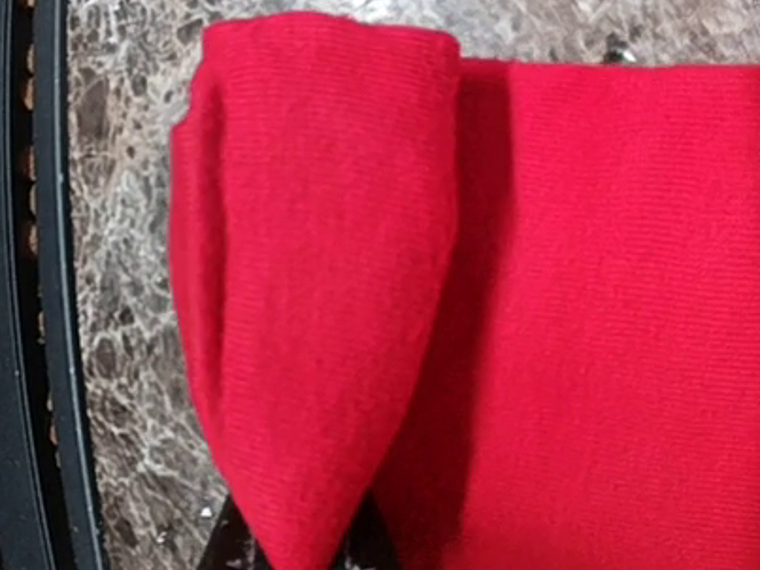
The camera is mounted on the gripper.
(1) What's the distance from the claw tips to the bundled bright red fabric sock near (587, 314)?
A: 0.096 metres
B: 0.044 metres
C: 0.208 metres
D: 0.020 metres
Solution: B
